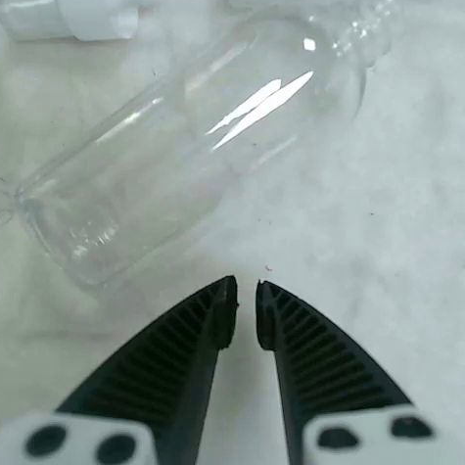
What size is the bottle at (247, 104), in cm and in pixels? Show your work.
Actual span: about 17.0 cm
Edges: (40, 240), (367, 27)
Span in pixels = sqrt((367 - 40)^2 + (240 - 27)^2) = 390 px
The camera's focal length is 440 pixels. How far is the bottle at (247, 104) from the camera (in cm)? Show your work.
Distance = focal length * actual span / span in pixels = 440 * 17.0 / 390 = 19.2 cm
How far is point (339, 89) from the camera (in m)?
0.193
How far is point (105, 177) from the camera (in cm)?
18.8
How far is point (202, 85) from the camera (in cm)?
19.2
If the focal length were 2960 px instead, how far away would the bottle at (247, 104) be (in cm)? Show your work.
Distance = focal length * actual span / span in pixels = 2960 * 17.0 / 390 = 129.0 cm
